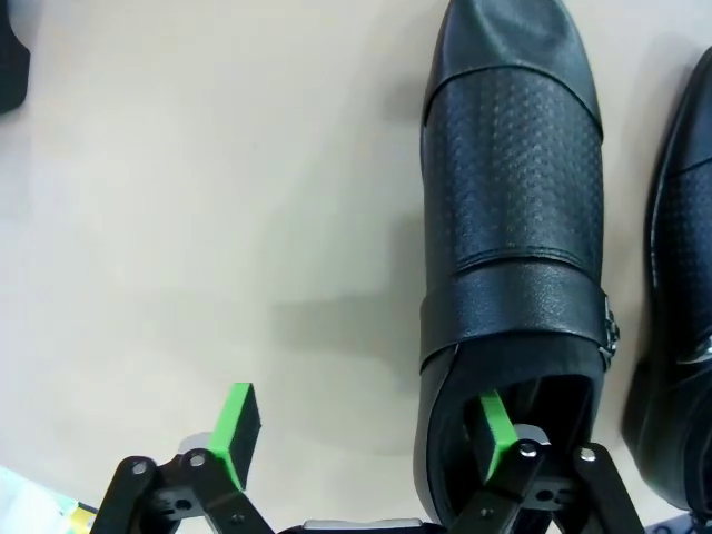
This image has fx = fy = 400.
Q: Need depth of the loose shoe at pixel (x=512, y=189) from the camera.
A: 125 millimeters.
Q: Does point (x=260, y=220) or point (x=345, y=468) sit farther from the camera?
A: Point (x=345, y=468).
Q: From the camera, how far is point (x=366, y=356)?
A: 217 millimeters.
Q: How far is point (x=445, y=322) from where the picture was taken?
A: 125 millimeters.
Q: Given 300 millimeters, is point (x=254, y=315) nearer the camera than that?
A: Yep.
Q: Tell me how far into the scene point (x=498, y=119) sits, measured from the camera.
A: 131 millimeters.
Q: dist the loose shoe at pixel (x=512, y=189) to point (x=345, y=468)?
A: 203 millimeters.
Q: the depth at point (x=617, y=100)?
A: 168 millimeters.
